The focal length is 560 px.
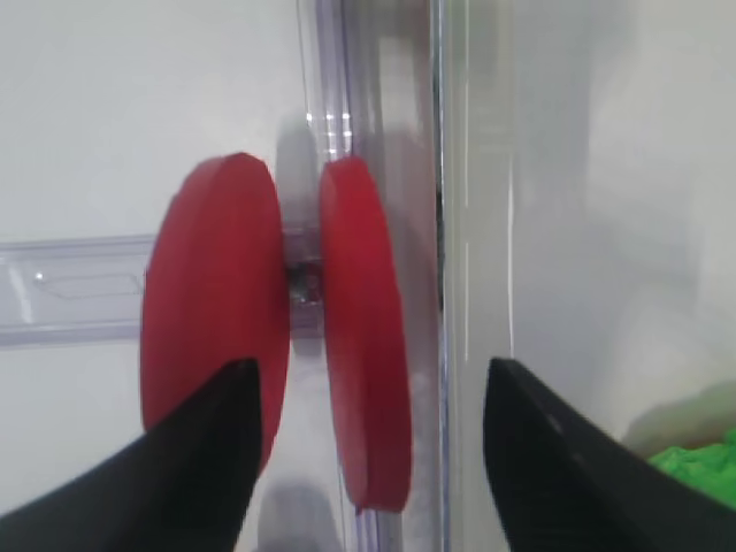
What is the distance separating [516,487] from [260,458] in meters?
0.053

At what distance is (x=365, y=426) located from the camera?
104 mm

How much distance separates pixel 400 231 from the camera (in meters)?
0.179

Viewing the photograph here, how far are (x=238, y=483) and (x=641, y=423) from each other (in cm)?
15.0

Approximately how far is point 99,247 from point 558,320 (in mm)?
150

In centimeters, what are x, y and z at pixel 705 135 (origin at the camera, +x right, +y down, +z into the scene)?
(9.9, -3.4, 16.7)

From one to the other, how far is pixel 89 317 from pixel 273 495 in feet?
0.296

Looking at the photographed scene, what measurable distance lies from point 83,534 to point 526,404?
6.6 centimetres

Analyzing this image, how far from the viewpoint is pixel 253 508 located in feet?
0.685

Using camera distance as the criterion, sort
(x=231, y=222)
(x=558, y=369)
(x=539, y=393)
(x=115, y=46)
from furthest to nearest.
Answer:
(x=558, y=369) > (x=115, y=46) > (x=231, y=222) > (x=539, y=393)

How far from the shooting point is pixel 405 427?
0.342 feet

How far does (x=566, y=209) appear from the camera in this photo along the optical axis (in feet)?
0.575

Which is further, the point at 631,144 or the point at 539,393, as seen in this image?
the point at 631,144

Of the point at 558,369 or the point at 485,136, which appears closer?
the point at 485,136

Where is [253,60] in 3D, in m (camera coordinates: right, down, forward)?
(-0.034, -0.055, 0.165)

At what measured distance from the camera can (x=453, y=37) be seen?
0.531 ft

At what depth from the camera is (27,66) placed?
0.167m

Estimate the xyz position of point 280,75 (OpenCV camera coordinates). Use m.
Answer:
(-0.026, -0.051, 0.166)

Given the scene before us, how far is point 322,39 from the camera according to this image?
16.3 centimetres

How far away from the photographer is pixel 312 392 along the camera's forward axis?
0.195m

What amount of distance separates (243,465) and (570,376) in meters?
0.126

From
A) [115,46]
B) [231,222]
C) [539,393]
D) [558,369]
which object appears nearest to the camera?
[539,393]

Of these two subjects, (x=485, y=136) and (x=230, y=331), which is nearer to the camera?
(x=230, y=331)
